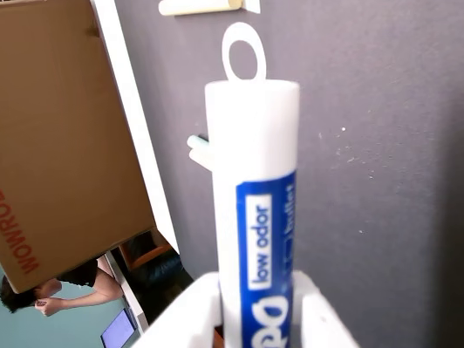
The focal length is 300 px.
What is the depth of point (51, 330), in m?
2.155
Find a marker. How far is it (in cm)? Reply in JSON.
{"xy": [253, 191], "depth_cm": 6.6}
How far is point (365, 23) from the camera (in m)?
0.102
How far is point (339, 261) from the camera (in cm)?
15.2
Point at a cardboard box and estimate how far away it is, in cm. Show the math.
Location: (61, 132)
Edge pixels: (7, 2), (81, 263)
Size in pixels = √((81 - 7)² + (263 - 2)²) = 271 px
Physical size ≈ 40.1 cm
Distance = focal length · physical size / size in pixels = 300 · 40.1 / 271 = 44.4 cm
